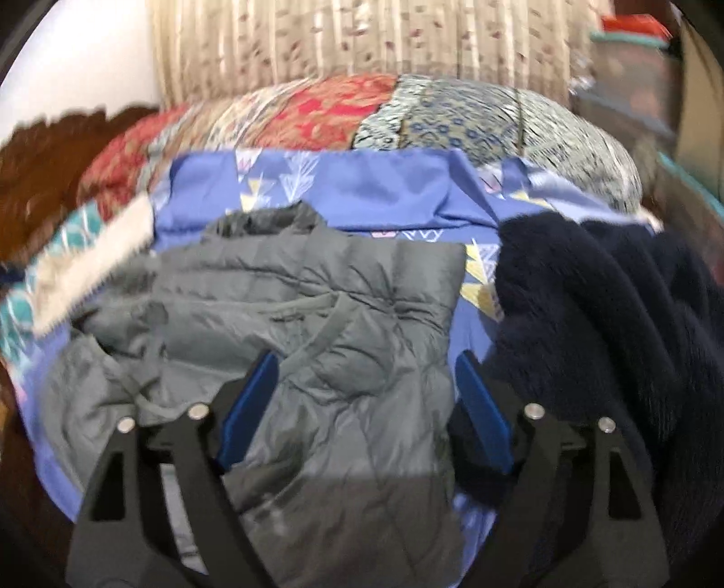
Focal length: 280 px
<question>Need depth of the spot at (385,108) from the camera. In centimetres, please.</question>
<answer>49.7 centimetres</answer>
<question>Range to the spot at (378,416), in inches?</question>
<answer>7.3 inches</answer>
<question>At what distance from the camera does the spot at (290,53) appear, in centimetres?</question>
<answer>84.5 centimetres</answer>
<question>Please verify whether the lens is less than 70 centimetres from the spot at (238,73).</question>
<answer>no</answer>
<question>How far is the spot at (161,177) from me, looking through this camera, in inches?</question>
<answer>22.9 inches</answer>
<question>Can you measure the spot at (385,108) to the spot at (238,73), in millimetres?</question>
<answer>995 millimetres</answer>
